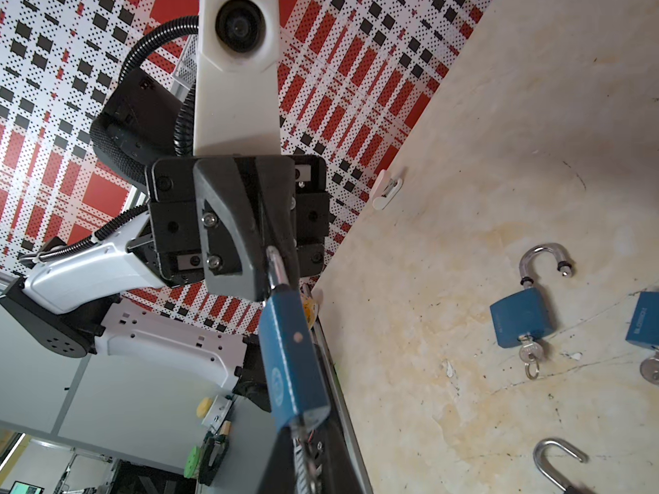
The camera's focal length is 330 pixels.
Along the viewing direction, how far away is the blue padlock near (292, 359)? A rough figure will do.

Around 9 cm.

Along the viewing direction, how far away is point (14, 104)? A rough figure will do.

Around 57 cm.

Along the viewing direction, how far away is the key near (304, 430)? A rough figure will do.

Around 8 cm.

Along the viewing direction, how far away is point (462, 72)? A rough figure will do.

Around 62 cm.

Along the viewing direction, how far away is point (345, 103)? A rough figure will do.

Around 71 cm.

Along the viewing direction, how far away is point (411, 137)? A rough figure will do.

Around 68 cm.

